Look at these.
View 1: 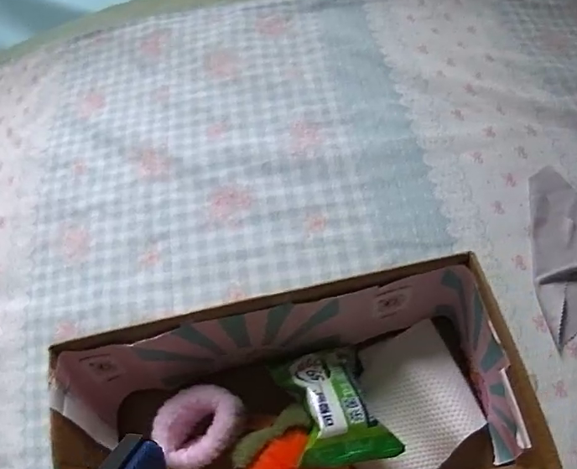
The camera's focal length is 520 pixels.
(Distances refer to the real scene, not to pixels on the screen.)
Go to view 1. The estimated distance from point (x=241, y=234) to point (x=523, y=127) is 0.315 metres.
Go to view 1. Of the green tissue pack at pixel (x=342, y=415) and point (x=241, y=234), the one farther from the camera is point (x=241, y=234).
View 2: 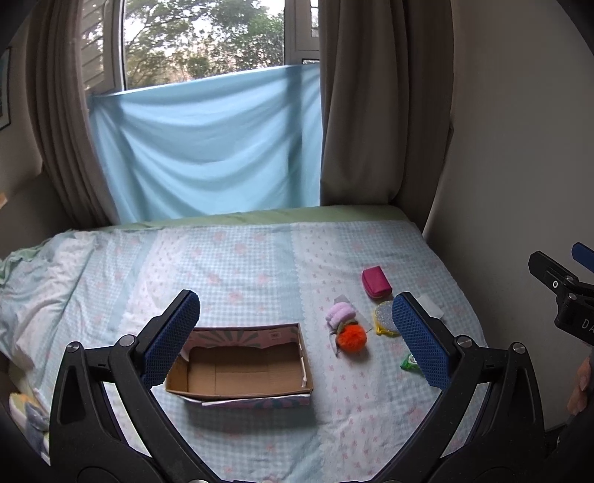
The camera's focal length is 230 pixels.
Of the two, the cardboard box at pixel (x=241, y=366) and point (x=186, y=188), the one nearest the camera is the cardboard box at pixel (x=241, y=366).
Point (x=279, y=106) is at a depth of 0.935 metres.
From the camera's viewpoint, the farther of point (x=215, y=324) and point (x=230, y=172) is point (x=230, y=172).
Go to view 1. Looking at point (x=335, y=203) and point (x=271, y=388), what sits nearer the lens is point (x=271, y=388).
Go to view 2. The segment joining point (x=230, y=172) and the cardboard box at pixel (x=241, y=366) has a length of 0.898 metres.
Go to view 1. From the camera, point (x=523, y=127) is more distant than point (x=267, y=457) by 0.172 metres.
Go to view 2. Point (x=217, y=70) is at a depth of 0.815 metres.
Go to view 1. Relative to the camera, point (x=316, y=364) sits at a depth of 0.373 metres.
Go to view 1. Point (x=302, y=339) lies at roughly 0.385 metres from the camera.
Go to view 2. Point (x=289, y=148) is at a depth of 1.070 metres.
